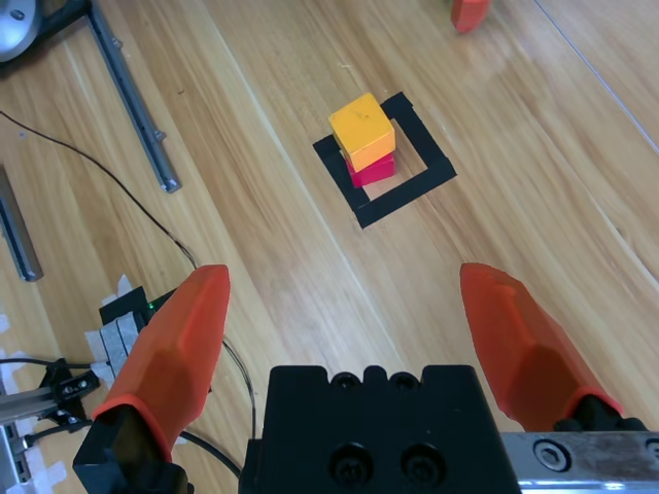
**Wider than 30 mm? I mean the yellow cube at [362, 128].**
yes

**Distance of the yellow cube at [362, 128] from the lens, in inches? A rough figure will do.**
12 in

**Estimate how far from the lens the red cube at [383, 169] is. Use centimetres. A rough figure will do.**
36 cm

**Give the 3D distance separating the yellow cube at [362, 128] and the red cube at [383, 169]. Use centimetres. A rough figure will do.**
6 cm

